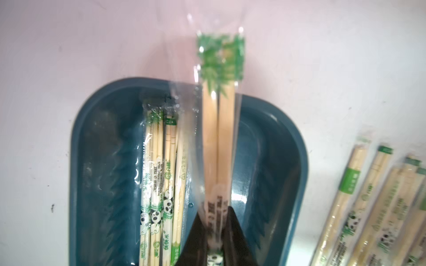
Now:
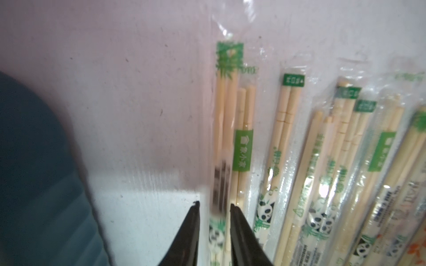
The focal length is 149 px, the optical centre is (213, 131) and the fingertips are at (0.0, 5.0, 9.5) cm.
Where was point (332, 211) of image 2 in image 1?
[395, 232]
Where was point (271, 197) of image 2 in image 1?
[360, 214]
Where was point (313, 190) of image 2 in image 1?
[387, 215]
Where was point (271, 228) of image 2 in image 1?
[354, 236]
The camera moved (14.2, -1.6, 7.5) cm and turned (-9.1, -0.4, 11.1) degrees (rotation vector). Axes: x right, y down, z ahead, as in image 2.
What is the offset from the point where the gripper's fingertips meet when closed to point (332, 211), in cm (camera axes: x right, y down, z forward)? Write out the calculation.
Match in image 1: (395, 232)
Lens distortion: small
Without the rotation = (395, 232) rotated by (9.1, 0.4, -11.1) degrees = (398, 168)
Disparity in x = 398 - 332 = 66 px
Pixels from centre = 398 - 213 = 185 px
Depth = (focal length * move right - pixels from centre * move ahead) / disparity = (149 * 14.2 - 185 * 7.5) / 66 = (2115.8 - 1387.5) / 66 = 728.3 / 66 = 11.0 cm
Right of the camera ≈ 8.8 cm
Down from the camera ≈ 5.5 cm
From the fingertips = (right, down, depth) - fingertips = (8.8, 5.5, 11.0) - (0.0, 5.0, 9.5) = (8.8, 0.5, 1.5) cm
If I closed now, would that point be between the fingertips? no
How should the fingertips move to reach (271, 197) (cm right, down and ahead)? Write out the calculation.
Match in image 1: (360, 214)
Lens distortion: small
Without the rotation = (360, 214) rotated by (9.1, 0.4, -11.1) degrees = (364, 158)
Disparity in x = 364 - 271 = 93 px
Pixels from centre = 364 - 213 = 151 px
Depth = (focal length * move right - pixels from centre * move ahead) / disparity = (149 * 14.2 - 151 * 7.5) / 93 = (2115.8 - 1132.5) / 93 = 983.3 / 93 = 10.6 cm
Right of the camera ≈ 4.2 cm
Down from the camera ≈ 4.5 cm
From the fingertips = (right, down, depth) - fingertips = (4.2, 4.5, 10.6) - (0.0, 5.0, 9.5) = (4.2, -0.5, 1.1) cm
If I closed now, would that point be between the fingertips? maybe
